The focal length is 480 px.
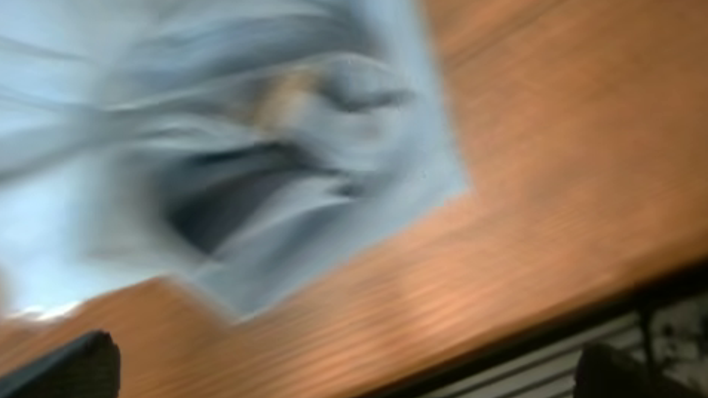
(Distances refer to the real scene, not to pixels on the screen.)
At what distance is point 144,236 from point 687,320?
316 millimetres

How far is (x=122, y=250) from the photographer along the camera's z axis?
248 mm

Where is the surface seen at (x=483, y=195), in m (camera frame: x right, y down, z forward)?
(0.069, -0.002, 0.260)

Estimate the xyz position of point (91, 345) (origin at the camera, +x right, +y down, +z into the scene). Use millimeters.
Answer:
(-48, 27, 87)

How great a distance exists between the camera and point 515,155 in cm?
25.1

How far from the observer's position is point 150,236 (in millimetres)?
247

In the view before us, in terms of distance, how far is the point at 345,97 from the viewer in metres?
0.223

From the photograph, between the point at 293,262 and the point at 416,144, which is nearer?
the point at 416,144

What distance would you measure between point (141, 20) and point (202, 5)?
1.03 inches

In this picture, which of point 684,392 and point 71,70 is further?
point 71,70

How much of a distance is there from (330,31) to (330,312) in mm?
160

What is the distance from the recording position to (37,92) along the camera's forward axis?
8.12 inches

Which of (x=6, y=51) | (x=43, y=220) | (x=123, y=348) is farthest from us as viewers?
(x=123, y=348)

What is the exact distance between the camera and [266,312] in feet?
0.919

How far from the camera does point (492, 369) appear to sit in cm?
30.1

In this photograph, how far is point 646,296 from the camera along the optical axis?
11.64 inches

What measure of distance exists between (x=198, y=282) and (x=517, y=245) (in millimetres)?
181

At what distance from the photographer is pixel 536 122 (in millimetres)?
244

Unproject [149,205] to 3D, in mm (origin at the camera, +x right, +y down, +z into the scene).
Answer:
(-102, 3, 238)

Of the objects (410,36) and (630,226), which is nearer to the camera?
(410,36)

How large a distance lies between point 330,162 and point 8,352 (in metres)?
0.215

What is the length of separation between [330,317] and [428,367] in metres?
0.081

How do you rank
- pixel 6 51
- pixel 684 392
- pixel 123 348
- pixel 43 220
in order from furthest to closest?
pixel 123 348 → pixel 43 220 → pixel 6 51 → pixel 684 392
